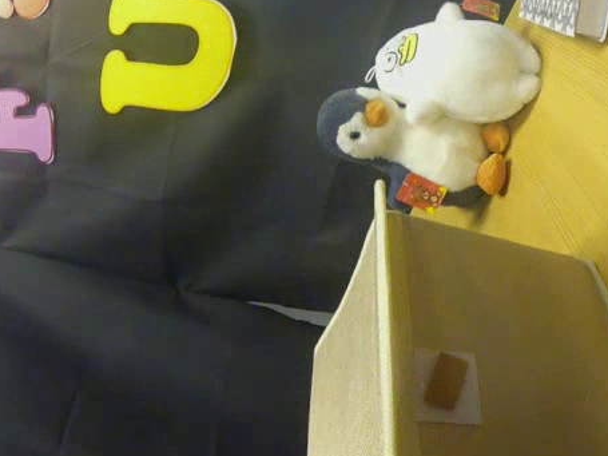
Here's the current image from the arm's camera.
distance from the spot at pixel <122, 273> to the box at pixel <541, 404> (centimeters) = 115.1
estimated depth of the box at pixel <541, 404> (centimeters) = 16.8
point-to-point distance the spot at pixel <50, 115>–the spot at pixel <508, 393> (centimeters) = 110.3
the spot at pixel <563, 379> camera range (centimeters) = 18.4
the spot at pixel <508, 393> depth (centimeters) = 17.0
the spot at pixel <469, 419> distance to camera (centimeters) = 15.5
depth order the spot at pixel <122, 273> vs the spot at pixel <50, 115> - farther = spot at pixel <122, 273>
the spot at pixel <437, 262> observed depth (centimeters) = 23.2
